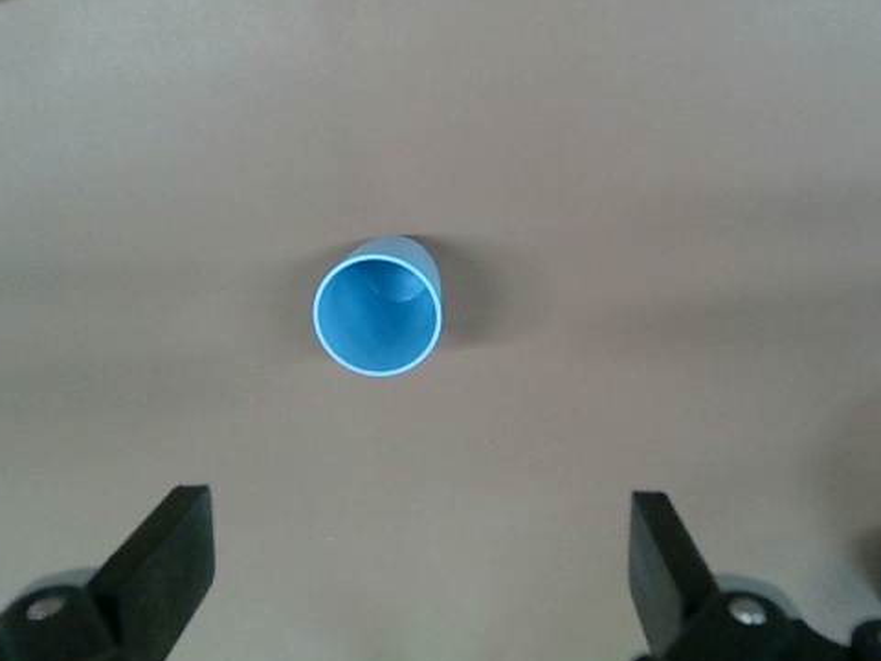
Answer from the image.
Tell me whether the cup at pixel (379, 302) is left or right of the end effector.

left

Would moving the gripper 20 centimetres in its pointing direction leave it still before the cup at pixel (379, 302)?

yes

